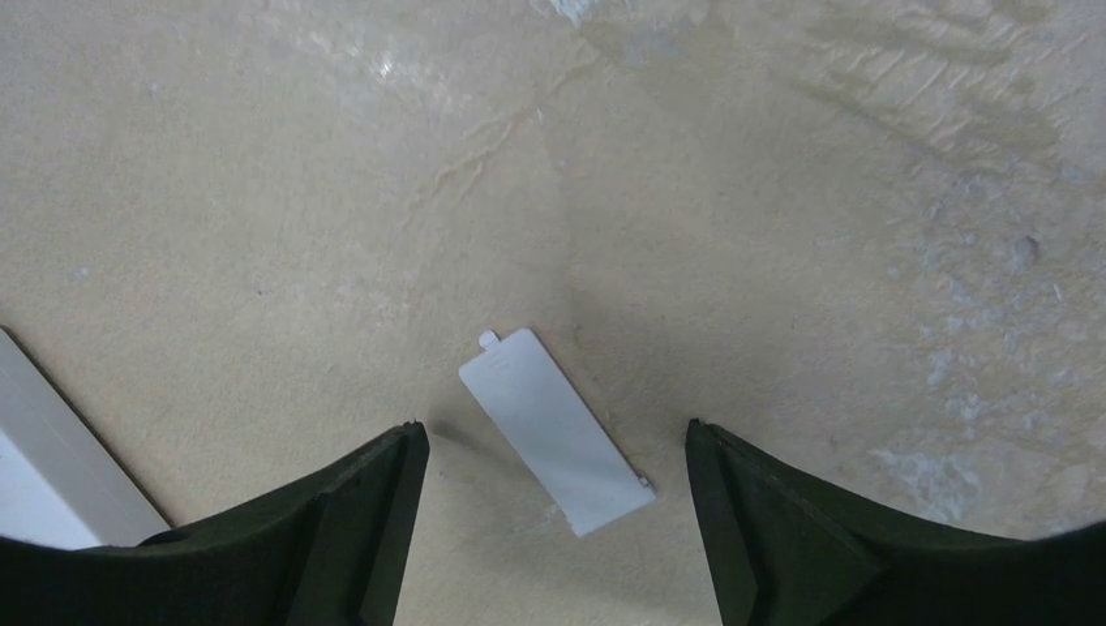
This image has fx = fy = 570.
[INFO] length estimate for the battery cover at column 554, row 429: 6.6 cm.
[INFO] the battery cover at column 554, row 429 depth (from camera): 15.6 cm.
